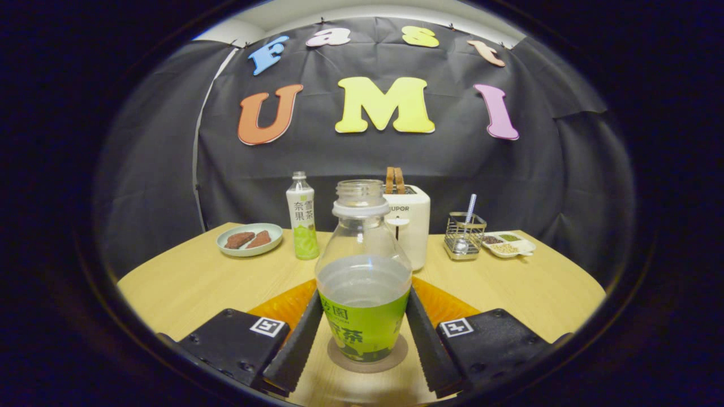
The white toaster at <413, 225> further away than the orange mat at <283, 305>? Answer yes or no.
yes

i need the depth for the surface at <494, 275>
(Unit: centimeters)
29 cm

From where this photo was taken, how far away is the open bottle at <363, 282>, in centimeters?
10 cm

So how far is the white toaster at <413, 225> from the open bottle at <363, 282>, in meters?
0.24 m

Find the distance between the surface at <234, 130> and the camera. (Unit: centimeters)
56 cm

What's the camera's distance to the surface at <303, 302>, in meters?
0.10 m

